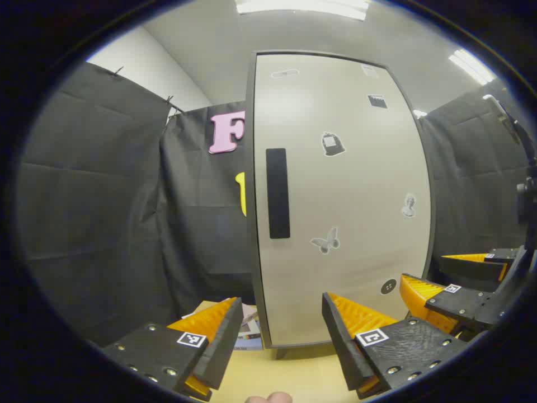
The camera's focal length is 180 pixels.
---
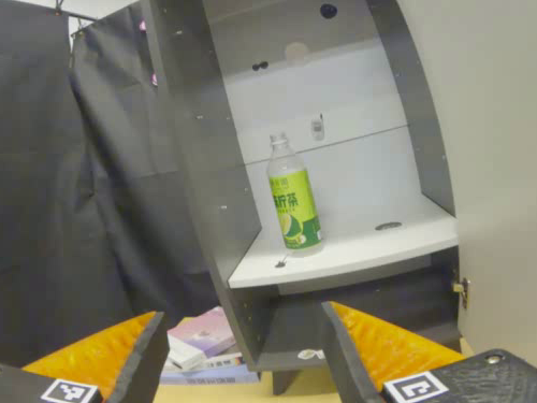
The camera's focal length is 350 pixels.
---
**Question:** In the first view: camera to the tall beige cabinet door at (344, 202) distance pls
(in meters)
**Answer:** Around 0.294 m.

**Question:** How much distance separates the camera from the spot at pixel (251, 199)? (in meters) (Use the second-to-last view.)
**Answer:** Approximately 0.302 m.

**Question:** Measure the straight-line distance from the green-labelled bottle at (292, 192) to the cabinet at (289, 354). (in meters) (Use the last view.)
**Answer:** It's about 0.374 m.

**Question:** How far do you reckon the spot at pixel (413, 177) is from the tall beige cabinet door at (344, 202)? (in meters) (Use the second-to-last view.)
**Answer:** They're about 0.187 m apart.

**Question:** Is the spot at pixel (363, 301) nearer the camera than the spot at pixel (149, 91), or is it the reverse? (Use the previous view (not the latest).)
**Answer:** The nearer one is the spot at pixel (363, 301).

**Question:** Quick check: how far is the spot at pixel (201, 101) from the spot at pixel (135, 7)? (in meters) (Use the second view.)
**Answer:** 1.032 m or so.

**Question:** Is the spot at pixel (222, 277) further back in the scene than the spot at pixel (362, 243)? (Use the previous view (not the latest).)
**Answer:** yes

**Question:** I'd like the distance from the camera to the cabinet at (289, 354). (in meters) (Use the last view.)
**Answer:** About 0.630 m.

